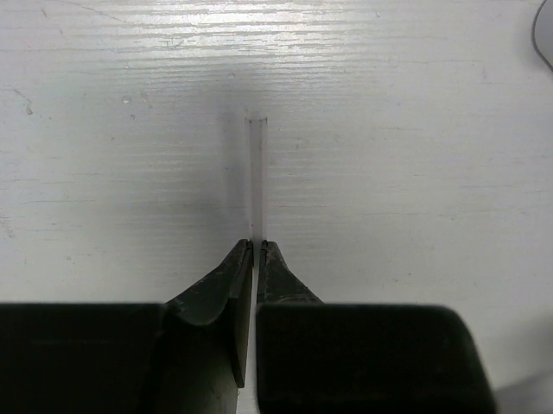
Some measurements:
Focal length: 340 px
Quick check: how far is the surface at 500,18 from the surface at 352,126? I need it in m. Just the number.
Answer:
0.081
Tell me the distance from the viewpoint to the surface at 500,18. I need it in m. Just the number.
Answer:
0.153
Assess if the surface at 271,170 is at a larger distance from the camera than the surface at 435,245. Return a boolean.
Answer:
False
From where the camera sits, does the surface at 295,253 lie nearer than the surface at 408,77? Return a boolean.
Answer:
False
